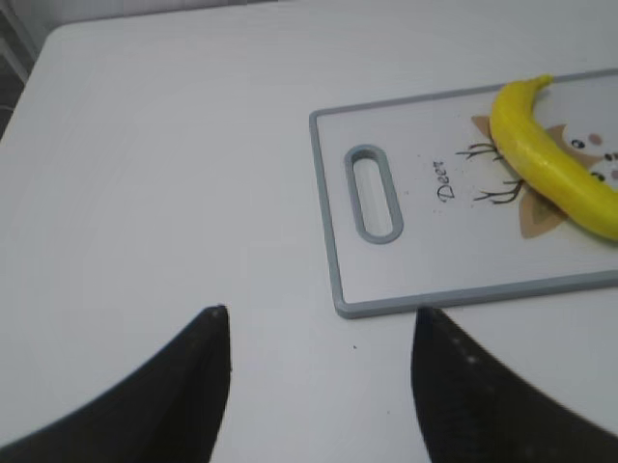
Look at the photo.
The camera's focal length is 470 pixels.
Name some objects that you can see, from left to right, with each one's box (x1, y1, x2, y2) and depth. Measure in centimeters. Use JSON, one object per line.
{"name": "white cutting board", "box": [310, 70, 618, 317], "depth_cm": 39.3}
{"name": "yellow banana", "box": [490, 75, 618, 240], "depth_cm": 40.5}

